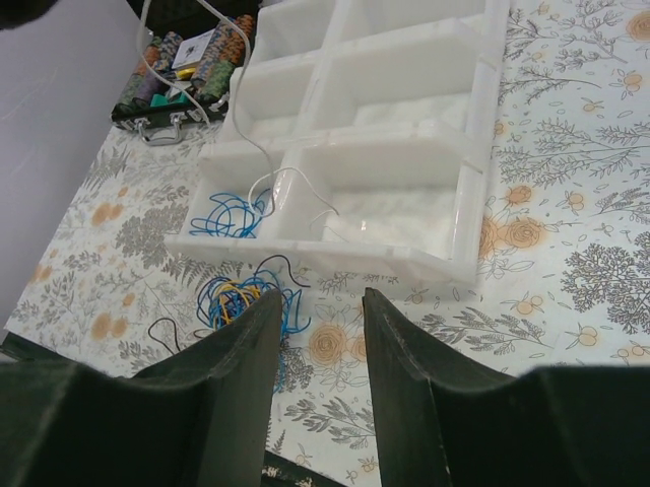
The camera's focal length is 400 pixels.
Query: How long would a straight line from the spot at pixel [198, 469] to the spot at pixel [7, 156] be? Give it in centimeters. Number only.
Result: 86.2
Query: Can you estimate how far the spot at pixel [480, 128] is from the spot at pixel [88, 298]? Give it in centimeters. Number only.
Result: 58.2
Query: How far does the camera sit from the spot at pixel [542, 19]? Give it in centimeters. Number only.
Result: 43.1
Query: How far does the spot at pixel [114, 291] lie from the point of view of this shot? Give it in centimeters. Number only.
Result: 57.6
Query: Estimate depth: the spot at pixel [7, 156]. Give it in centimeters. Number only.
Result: 70.1
